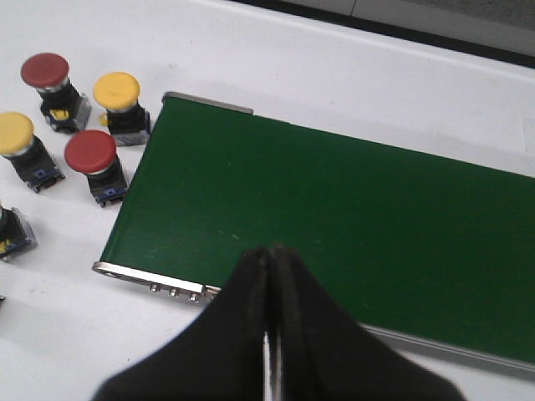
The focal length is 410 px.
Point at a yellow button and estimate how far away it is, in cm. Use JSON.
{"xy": [115, 91], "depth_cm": 34.4}
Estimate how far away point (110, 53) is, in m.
0.455
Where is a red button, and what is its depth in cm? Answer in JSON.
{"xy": [89, 152], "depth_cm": 31.7}
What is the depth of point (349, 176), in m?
0.334
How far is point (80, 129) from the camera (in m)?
0.399
